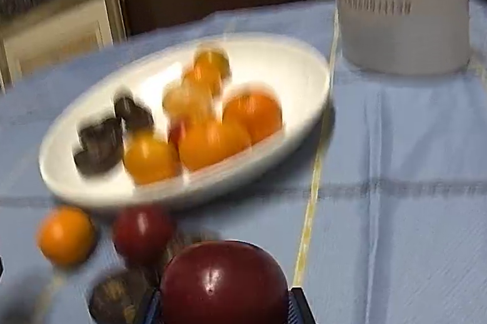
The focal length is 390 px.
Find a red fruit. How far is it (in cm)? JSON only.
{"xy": [224, 293], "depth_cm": 10.6}
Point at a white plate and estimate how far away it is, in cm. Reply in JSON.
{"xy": [290, 67], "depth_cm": 33.7}
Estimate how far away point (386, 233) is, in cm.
20.2
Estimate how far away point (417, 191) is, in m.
0.217
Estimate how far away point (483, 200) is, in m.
0.196
